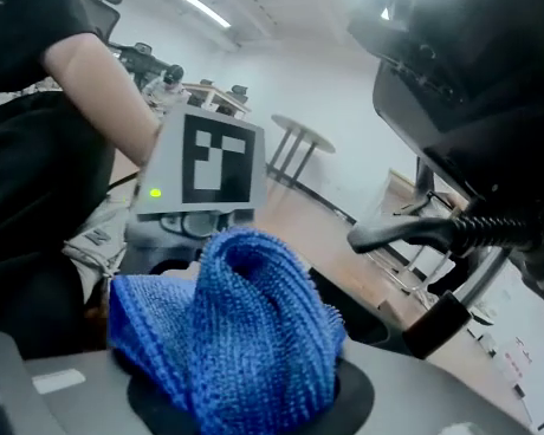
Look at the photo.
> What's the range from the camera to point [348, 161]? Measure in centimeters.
248.9 centimeters
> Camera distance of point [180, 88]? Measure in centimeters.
160.9 centimeters
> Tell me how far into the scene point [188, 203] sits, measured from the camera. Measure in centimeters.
9.8 centimeters
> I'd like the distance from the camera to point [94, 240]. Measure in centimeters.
16.9 centimeters
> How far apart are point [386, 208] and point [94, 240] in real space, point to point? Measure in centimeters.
281.0 centimeters
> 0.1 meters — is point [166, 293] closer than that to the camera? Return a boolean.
True
